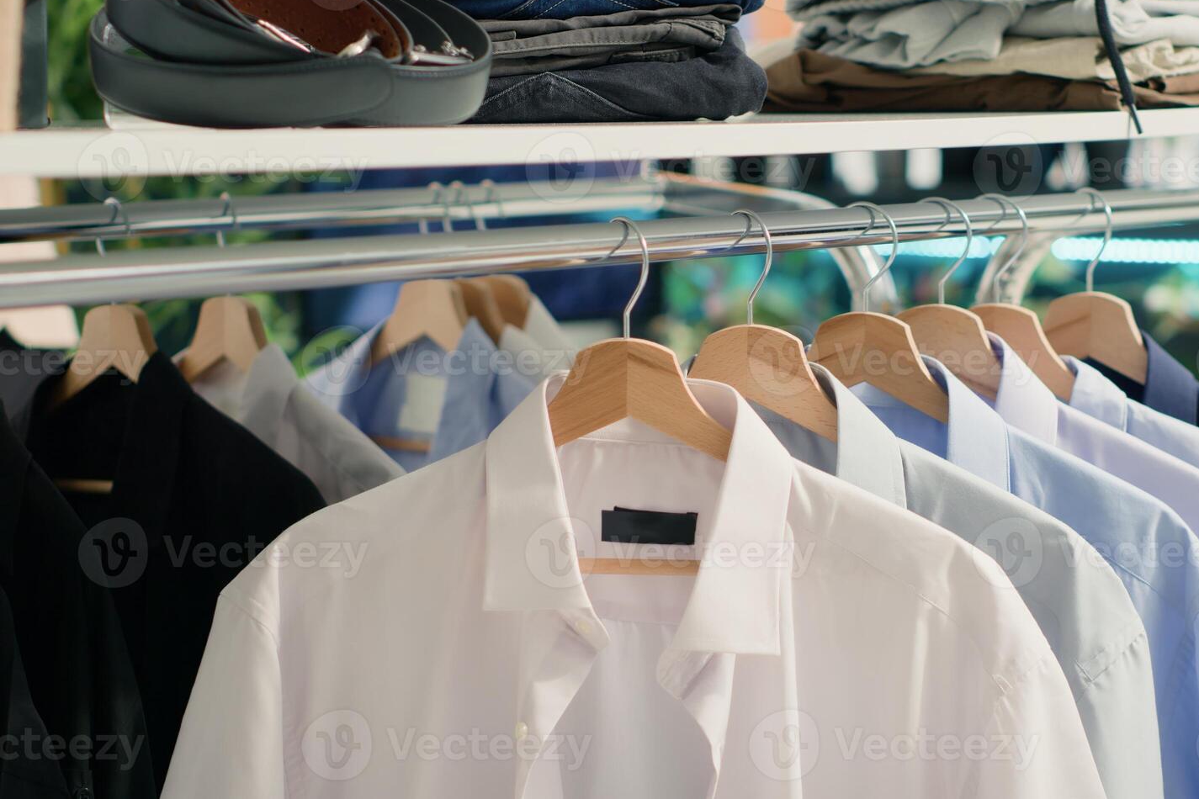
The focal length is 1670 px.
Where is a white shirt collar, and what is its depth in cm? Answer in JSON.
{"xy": [729, 526], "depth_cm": 102.6}
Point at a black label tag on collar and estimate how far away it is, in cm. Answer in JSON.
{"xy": [649, 526], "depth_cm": 111.9}
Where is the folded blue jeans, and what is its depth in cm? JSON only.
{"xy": [633, 89], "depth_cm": 111.2}
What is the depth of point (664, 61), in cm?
114.4
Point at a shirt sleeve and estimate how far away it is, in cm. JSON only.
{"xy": [232, 716], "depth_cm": 99.5}
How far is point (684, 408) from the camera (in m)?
1.077
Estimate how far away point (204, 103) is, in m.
0.904
